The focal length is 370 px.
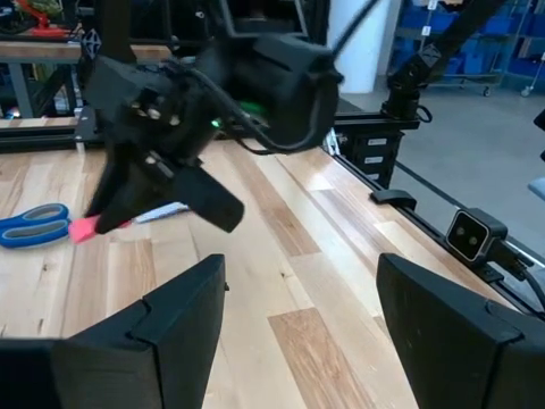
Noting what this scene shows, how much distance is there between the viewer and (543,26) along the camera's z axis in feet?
15.382

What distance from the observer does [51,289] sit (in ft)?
1.090

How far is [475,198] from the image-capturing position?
2627 millimetres

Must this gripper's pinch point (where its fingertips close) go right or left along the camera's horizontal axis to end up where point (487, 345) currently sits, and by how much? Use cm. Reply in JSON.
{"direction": "right", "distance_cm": 2.6}

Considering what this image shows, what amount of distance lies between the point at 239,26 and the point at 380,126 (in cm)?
61.7

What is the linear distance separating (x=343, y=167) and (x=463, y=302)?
569mm

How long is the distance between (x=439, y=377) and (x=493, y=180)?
3.344m

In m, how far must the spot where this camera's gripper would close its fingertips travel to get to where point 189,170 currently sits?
0.176

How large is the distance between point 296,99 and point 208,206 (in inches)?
3.76

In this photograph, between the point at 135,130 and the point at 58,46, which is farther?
the point at 58,46

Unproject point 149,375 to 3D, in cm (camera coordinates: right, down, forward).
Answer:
(-1.9, 2.7, 5.7)

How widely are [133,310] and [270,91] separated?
20.9cm

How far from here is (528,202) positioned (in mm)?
2623

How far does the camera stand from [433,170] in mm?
3015

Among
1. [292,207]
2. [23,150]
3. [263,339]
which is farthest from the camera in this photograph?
[23,150]

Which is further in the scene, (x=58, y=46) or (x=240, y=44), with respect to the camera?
(x=58, y=46)

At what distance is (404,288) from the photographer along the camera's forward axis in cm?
8.7

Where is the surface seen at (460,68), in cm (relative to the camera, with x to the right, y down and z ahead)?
(266.6, -192.6, 520.9)

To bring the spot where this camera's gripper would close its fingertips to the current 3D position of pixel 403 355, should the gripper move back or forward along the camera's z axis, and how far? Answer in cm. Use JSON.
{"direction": "back", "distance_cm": 2.0}

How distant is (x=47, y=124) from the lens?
2.255ft

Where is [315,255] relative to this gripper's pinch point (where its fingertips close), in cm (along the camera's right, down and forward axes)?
(3.7, 3.5, 29.6)

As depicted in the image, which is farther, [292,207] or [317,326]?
[292,207]

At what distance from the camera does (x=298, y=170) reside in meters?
0.605

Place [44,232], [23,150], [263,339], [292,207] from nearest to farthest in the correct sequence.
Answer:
[263,339] → [44,232] → [292,207] → [23,150]

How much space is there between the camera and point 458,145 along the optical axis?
3585 millimetres

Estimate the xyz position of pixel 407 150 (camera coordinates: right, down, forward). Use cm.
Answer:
(123.3, -49.5, 337.7)
